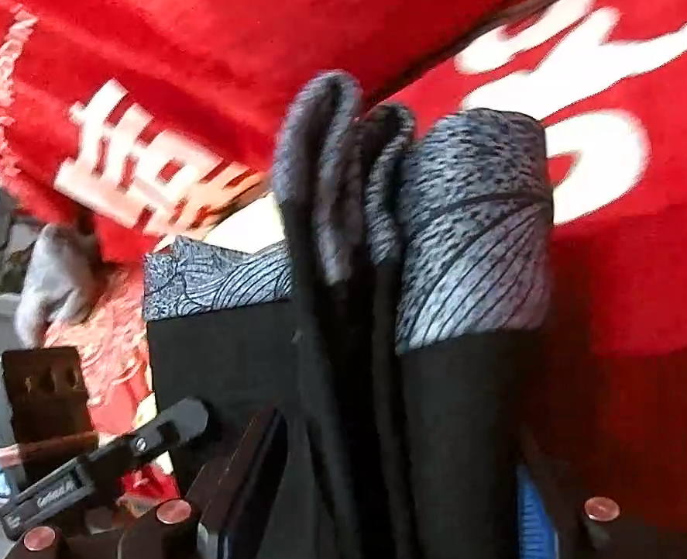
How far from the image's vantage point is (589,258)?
190 millimetres

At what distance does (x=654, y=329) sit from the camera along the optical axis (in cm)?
15.5

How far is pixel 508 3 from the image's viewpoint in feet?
0.91

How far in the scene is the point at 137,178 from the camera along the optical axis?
2.169ft

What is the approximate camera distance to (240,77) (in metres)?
0.41

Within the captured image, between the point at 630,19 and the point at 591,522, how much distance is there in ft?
0.82

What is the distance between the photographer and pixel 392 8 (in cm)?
29.0

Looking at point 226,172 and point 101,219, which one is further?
point 101,219

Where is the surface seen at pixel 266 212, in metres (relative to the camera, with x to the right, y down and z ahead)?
(-0.098, -0.085, 0.595)

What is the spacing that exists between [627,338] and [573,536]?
126 millimetres

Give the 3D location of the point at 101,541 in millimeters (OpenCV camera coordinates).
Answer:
(-46, 48, 71)

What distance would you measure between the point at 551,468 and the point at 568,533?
0.02m

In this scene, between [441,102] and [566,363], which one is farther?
[441,102]

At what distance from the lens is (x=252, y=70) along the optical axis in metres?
0.39

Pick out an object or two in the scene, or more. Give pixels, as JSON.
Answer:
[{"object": "grey band", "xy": [474, 220]}]

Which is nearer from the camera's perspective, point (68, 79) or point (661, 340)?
point (661, 340)

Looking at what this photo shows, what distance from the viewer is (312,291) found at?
0.10m

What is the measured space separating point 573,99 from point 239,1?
0.831ft
